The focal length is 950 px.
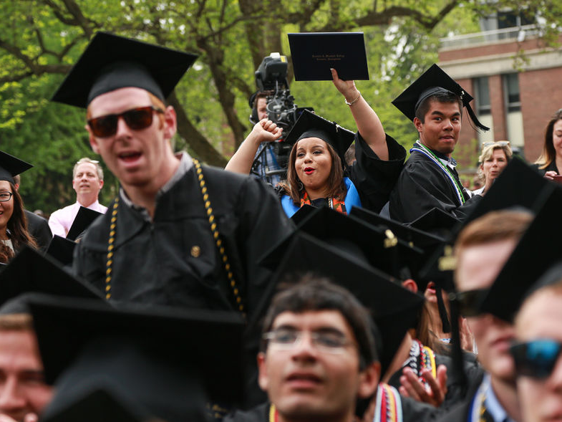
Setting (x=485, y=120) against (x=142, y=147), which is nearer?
(x=142, y=147)

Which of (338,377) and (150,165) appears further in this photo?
(150,165)

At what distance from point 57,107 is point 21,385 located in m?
20.3

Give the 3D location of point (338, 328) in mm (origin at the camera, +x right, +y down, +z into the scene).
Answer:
(195, 395, 3177)

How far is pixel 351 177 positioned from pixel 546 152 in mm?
2218

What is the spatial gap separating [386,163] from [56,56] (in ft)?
41.9

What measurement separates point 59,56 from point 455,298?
1571 cm

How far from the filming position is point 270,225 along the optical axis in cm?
384

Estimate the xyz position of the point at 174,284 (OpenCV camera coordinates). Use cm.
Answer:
(-41, 28, 368)

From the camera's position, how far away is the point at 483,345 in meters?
2.87

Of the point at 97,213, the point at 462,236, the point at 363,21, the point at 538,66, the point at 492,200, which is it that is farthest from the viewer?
the point at 538,66

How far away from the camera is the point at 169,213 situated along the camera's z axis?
3.81 m

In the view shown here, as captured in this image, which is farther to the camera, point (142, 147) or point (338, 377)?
point (142, 147)

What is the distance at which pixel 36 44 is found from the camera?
22.2m

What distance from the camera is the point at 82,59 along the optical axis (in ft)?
13.2

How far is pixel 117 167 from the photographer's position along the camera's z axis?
3.73 metres

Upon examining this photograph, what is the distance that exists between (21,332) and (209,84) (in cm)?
1949

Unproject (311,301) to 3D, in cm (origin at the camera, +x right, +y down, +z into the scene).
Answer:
(10, 31, 320)

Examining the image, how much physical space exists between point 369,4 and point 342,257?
17.1 m

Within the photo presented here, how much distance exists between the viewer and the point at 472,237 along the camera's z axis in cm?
291

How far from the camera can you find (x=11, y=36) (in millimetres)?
20158

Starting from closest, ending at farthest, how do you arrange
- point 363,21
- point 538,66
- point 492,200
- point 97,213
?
point 492,200 < point 97,213 < point 363,21 < point 538,66

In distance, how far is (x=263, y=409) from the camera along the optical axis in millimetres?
3804
